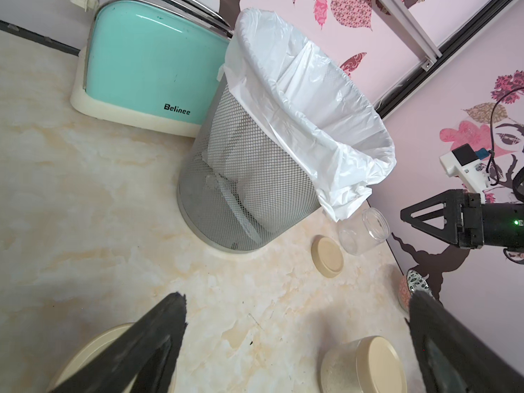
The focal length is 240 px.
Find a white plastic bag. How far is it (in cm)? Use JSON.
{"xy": [300, 97], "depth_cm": 43.1}
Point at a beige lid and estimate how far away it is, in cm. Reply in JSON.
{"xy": [326, 253], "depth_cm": 53.6}
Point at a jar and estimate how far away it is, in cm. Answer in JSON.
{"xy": [364, 230], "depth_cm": 57.5}
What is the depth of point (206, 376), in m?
0.30
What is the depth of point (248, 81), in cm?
23.5
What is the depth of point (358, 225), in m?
0.59
